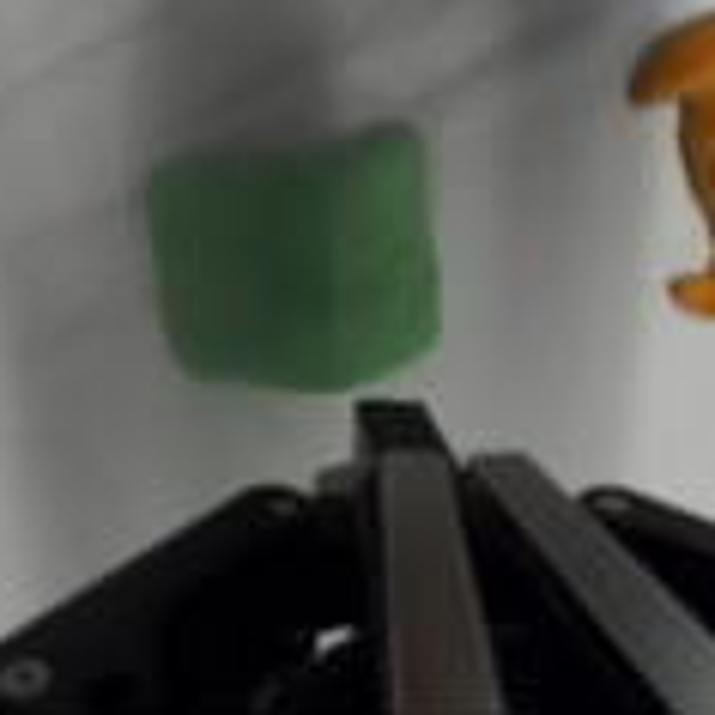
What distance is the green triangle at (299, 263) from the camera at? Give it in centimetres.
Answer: 23.3 centimetres
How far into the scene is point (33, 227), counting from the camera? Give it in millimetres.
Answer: 246 millimetres
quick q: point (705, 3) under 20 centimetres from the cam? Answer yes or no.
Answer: no
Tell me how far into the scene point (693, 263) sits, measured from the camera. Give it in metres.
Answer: 0.308 metres
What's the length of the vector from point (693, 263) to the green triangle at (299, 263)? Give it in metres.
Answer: 0.166 metres
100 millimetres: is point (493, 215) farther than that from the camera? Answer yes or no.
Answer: yes
